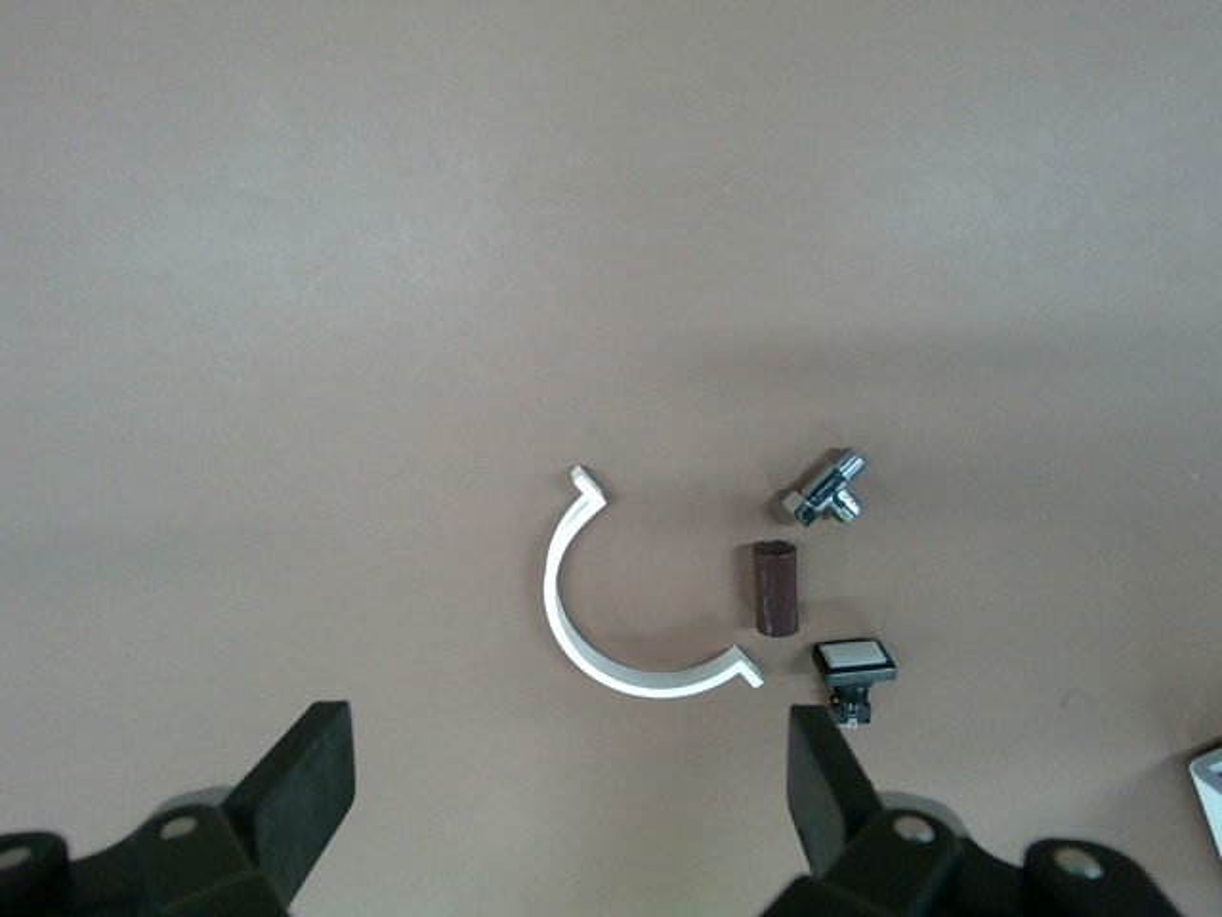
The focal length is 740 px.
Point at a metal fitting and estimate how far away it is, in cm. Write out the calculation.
Location: (825, 495)
Edge pixels: (815, 472), (853, 518)
Apparent size = sqrt((853 - 815)^2 + (518 - 472)^2) = 60 px
Real size: about 4.1 cm
Distance from the camera = focal length * real size / apparent size = 740 * 4.1 / 60 = 50.6 cm
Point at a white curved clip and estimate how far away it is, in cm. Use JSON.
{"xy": [697, 679], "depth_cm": 52.5}
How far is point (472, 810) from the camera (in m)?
0.561
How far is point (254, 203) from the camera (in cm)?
45.6
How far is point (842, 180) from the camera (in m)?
0.465
